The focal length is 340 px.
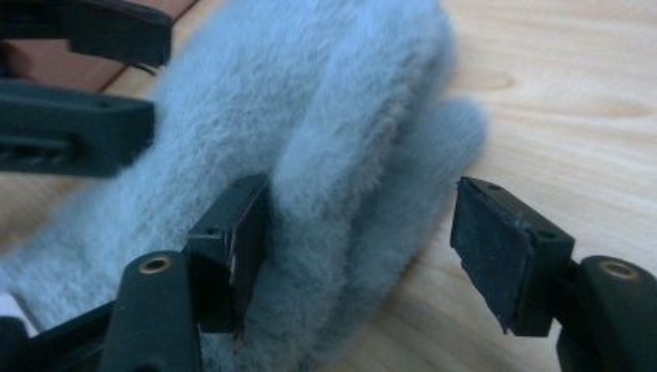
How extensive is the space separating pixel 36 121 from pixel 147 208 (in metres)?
0.035

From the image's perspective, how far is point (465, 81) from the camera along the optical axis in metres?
0.164

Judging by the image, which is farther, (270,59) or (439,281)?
(439,281)

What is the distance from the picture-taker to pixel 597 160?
0.129m

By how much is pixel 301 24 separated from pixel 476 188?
0.067 metres

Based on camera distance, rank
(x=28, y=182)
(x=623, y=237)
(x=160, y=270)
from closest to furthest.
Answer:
(x=160, y=270), (x=623, y=237), (x=28, y=182)

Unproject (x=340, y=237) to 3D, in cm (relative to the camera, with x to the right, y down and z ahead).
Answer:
(0.3, 1.4, 8.8)

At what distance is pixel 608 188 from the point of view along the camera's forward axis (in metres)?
0.123

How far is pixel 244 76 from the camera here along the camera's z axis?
0.308 ft

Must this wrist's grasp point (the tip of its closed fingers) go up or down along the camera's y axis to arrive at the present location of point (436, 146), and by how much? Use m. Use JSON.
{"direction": "up", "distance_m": 0.019}

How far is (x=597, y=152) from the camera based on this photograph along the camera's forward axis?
131 mm

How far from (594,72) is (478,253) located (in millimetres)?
124

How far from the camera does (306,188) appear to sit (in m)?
0.086

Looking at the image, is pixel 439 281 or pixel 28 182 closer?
pixel 439 281

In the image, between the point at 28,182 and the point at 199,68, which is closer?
the point at 199,68

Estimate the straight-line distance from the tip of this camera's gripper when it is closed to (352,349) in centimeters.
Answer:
4.9

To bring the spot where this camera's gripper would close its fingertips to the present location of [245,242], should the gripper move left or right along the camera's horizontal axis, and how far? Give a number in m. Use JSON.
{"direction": "left", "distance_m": 0.027}

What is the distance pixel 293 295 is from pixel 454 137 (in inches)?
2.77

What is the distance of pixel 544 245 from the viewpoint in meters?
0.063

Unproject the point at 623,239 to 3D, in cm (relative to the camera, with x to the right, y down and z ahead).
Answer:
(10.1, 1.8, 11.4)

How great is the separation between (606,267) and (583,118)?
10.6 cm

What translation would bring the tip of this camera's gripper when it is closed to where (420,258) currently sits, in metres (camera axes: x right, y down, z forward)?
(0.026, 0.021, 0.015)

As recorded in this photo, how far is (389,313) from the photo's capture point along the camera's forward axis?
0.120 m

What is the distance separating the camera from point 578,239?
11.7 centimetres

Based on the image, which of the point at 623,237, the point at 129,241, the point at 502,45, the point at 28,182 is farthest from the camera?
the point at 28,182

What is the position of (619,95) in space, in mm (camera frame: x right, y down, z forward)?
(123, -38, 141)

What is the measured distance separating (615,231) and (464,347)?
0.067 metres
